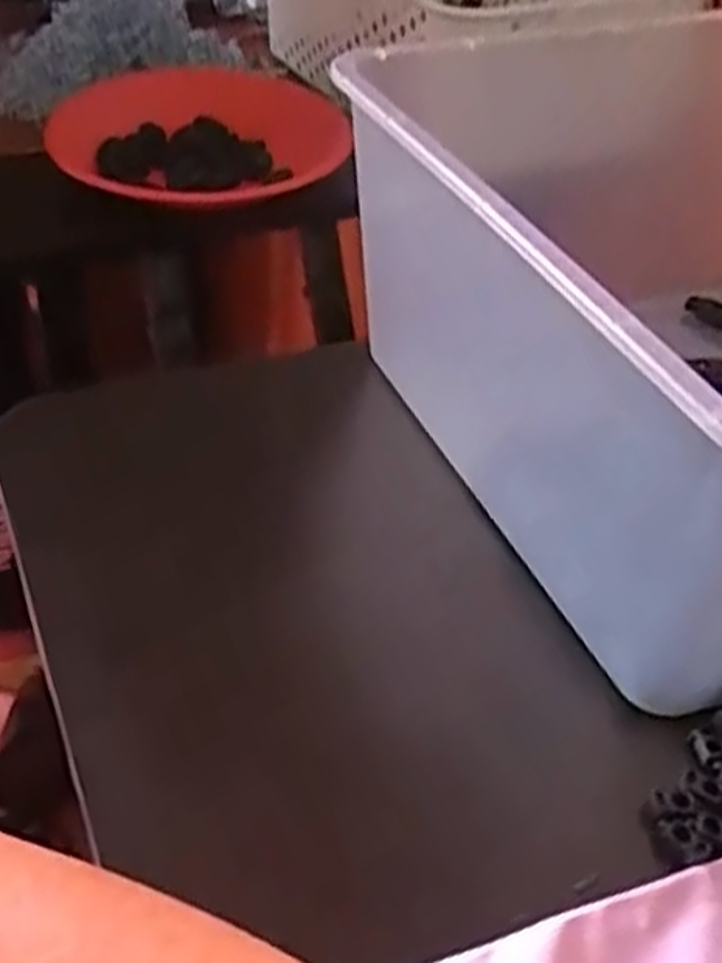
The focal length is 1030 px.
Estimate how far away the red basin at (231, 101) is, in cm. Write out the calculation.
Opposite edges: (42, 137), (351, 137)
Real size ≈ 21.4 cm
Size in the image = 351 − 42 = 309 px
Distance from the camera = focal length × real size ÷ size in the image = 1030 × 21.4 ÷ 309 = 71.3 cm
